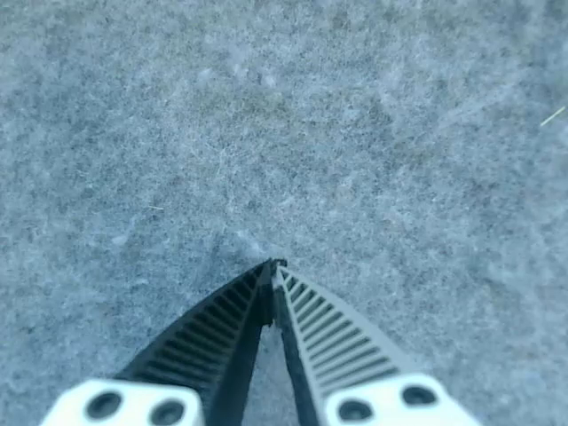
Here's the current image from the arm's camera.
In the actual world, point (437, 102) is how far from point (227, 305) (mm)?
Answer: ~92 millimetres.
Tell me how far it is between point (292, 226) and point (231, 65). (in mm)
Answer: ~63 millimetres.
Depth of point (292, 226) from the viewer (mm)?
Answer: ~136 millimetres.
Which lies at a shorter distance from the camera: point (437, 102) or point (227, 305)?
Answer: Point (227, 305).
Can you tell how far point (464, 355) is from the camera (mm)?
Answer: ~123 millimetres.
I want to know how far point (464, 355) is from point (446, 194). (in mm)
Answer: ~50 millimetres.
